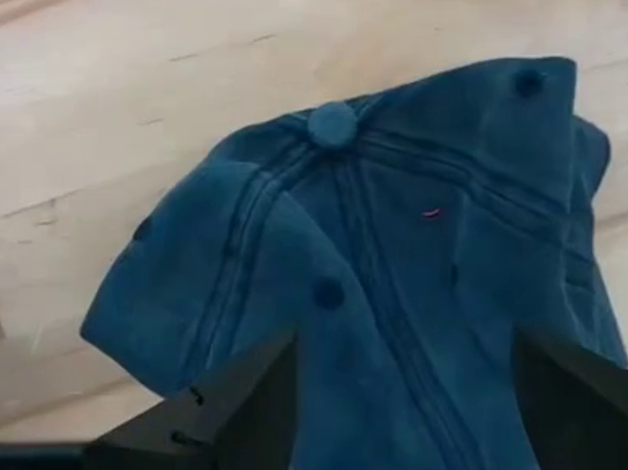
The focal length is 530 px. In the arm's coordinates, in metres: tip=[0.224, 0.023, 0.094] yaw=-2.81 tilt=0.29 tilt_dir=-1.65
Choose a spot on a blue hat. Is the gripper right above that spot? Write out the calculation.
Blue hat: at (377, 222)
Going straight down, the gripper lands at: (365, 285)
Gap right in the picture ≈ 0.006 m
Gap up in the picture ≈ 0.022 m
Picture right, in the arm's axes = (cos(yaw), sin(yaw)) = (cos(-2.81), sin(-2.81)) = (-0.946, -0.326)
Picture up, in the arm's axes = (-sin(yaw), cos(yaw)) = (0.326, -0.946)
Move = gap right × picture right + gap up × picture up = 0.006 × (-0.946, -0.326) + 0.022 × (0.326, -0.946) = (0.001, -0.023) m
Goal = tip + move = (0.224, 0.023) + (0.001, -0.023) = (0.225, 0.000) m
Distance to move = √(0.001² + (-0.023)²) = 0.023 m
Lined up (within 0.02 m)? 0.023 ≥ 0.02, so no
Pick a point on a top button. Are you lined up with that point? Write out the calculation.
Top button: at (333, 117)
Going straight down, the gripper lands at: (365, 285)
Gap right in the picture ≈ -0.010 m
Gap up in the picture ≈ 0.060 m
Picture right, in the arm's axes = (cos(yaw), sin(yaw)) = (cos(-2.81), sin(-2.81)) = (-0.946, -0.326)
Picture up, in the arm's axes = (-sin(yaw), cos(yaw)) = (0.326, -0.946)
Move = gap right × picture right + gap up × picture up = -0.010 × (-0.946, -0.326) + 0.060 × (0.326, -0.946) = (0.029, -0.053) m
Goal = tip + move = (0.224, 0.023) + (0.029, -0.053) = (0.253, -0.030) m
Distance to move = √(0.029² + (-0.053)²) = 0.060 m
Lined up (within 0.02 m)? 0.060 ≥ 0.02, so no
